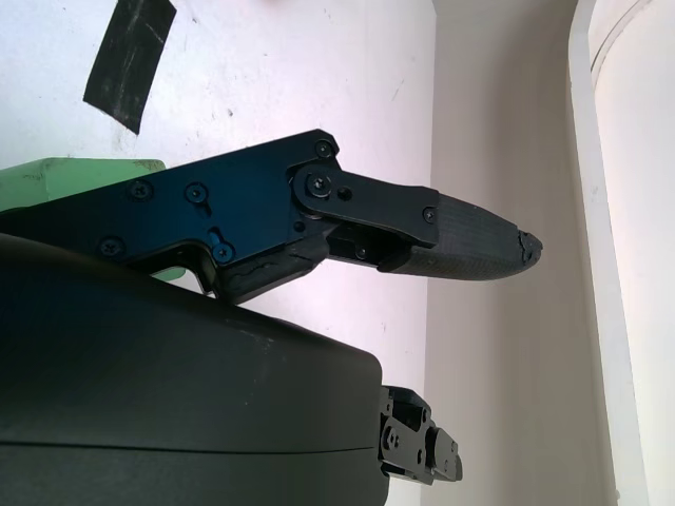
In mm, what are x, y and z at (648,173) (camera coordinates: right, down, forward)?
(573, -153, 779)

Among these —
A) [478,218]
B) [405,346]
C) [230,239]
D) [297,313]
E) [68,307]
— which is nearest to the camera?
[68,307]

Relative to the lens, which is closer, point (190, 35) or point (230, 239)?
point (230, 239)

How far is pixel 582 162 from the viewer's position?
2.306 ft

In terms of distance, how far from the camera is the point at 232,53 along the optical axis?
0.283 metres

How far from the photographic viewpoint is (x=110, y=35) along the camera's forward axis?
20.0 centimetres

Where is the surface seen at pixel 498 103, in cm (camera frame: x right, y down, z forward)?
(32.1, -31.7, 87.0)

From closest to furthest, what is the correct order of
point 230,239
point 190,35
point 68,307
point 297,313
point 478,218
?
point 68,307, point 230,239, point 478,218, point 190,35, point 297,313

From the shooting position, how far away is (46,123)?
0.566 feet

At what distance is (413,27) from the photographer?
28.87 inches

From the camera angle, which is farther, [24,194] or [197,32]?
[197,32]

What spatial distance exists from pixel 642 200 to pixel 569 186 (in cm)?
13.9

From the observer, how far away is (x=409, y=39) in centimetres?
70.7

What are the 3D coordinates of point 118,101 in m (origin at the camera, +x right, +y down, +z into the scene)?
(-0.112, -0.075, 0.202)

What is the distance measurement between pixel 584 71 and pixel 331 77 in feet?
1.922

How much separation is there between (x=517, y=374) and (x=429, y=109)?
1.677ft

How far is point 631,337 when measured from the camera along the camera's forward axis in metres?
0.700

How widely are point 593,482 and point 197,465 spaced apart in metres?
0.705

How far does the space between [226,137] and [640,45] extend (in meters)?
0.979

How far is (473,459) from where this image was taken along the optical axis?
0.641 meters

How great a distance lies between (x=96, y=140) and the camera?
19.1 centimetres

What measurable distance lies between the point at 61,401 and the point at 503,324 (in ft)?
2.311

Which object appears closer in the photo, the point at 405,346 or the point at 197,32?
the point at 197,32
